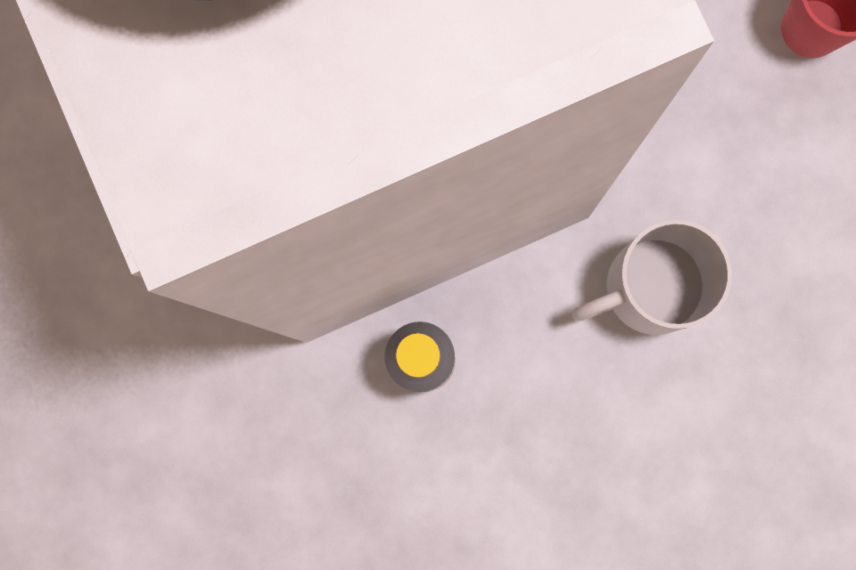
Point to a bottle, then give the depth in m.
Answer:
(420, 357), 0.866 m

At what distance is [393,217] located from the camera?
572 millimetres

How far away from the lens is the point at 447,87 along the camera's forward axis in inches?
19.41

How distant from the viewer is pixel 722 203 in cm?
98.3

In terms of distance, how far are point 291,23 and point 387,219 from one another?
0.110 m

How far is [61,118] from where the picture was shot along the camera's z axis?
100.5 centimetres

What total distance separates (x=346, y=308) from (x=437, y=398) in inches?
5.86

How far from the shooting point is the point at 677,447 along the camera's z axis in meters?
0.968

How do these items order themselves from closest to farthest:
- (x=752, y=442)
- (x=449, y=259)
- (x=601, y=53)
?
(x=601, y=53), (x=449, y=259), (x=752, y=442)

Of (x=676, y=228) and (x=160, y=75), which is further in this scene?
(x=676, y=228)

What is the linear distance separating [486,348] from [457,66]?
505 mm

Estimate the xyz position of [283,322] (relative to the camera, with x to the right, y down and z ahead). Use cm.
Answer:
(-9.1, 2.4, 78.4)

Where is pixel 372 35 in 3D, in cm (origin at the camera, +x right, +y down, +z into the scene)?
(-2.2, -9.9, 49.6)

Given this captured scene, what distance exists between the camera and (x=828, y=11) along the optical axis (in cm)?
99.0

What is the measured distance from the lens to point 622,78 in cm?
49.1

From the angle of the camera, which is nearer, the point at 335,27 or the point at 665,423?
the point at 335,27

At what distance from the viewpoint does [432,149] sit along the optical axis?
0.490m

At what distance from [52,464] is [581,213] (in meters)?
0.456
